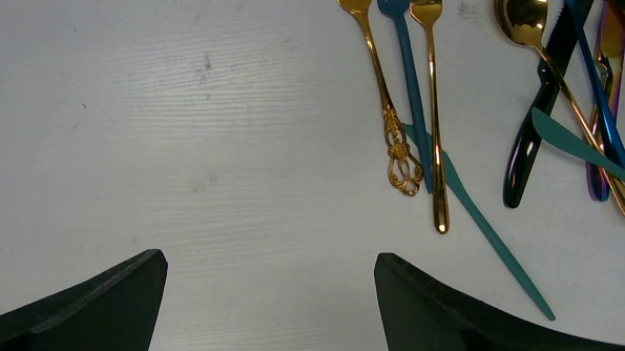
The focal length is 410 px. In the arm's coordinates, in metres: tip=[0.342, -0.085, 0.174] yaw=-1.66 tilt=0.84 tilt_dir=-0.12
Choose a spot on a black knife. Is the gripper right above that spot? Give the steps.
Black knife: pixel (563, 38)
Going straight down, the gripper lands at: (269, 228)
Error right in the image ≈ 0.211 m
Error up in the image ≈ 0.139 m
Image right, in the arm's axes = (cos(yaw), sin(yaw)) = (cos(-1.66), sin(-1.66)) = (-0.089, -0.996)
Image up, in the arm's axes = (-sin(yaw), cos(yaw)) = (0.996, -0.089)
Move = error right × image right + error up × image up = 0.211 × (-0.089, -0.996) + 0.139 × (0.996, -0.089) = (0.120, -0.223) m
New position = tip + move = (0.342, -0.085) + (0.120, -0.223) = (0.462, -0.308) m
Distance to move = √(0.120² + (-0.223)²) = 0.253 m
Lined up (within 0.02 m)? 0.253 ≥ 0.02, so no
